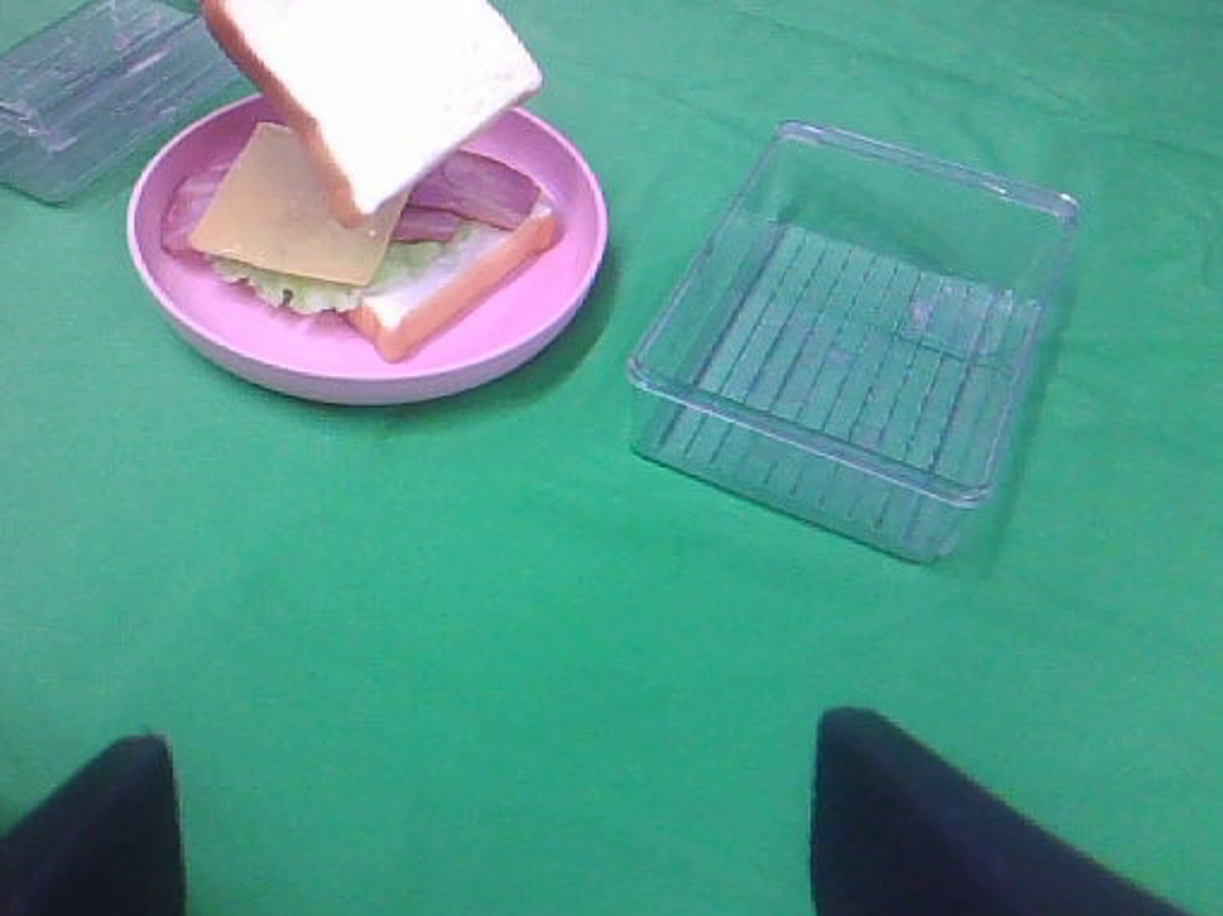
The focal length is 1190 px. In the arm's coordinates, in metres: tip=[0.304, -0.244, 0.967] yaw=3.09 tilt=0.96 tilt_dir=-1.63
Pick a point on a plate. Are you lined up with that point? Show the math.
Plate: at (317, 358)
Going straight down, the gripper lands: below the picture
Error right in the picture ≈ -0.053 m
Error up in the picture ≈ 0.276 m
Picture right, in the arm's axes = (cos(yaw), sin(yaw)) = (cos(3.09), sin(3.09)) = (-0.999, 0.052)
Picture up, in the arm's axes = (-sin(yaw), cos(yaw)) = (-0.052, -0.999)
Move = error right * picture right + error up * picture up = -0.053 * (-0.999, 0.052) + 0.276 * (-0.052, -0.999) = (0.039, -0.278) m
New position = tip + move = (0.304, -0.244) + (0.039, -0.278) = (0.343, -0.522) m
Distance to move = sqrt(0.039^2 + (-0.278)^2) = 0.281 m
Lined up (within 0.02 m)? 0.281 >= 0.02, so no
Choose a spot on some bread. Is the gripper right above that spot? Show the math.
Bread: at (387, 58)
Going straight down, the gripper lands: below the picture
Error right in the picture ≈ -0.026 m
Error up in the picture ≈ 0.353 m
Picture right, in the arm's axes = (cos(yaw), sin(yaw)) = (cos(3.09), sin(3.09)) = (-0.999, 0.052)
Picture up, in the arm's axes = (-sin(yaw), cos(yaw)) = (-0.052, -0.999)
Move = error right * picture right + error up * picture up = -0.026 * (-0.999, 0.052) + 0.353 * (-0.052, -0.999) = (0.008, -0.354) m
New position = tip + move = (0.304, -0.244) + (0.008, -0.354) = (0.312, -0.598) m
Distance to move = sqrt(0.008^2 + (-0.354)^2) = 0.354 m
Lined up (within 0.02 m)? 0.354 >= 0.02, so no
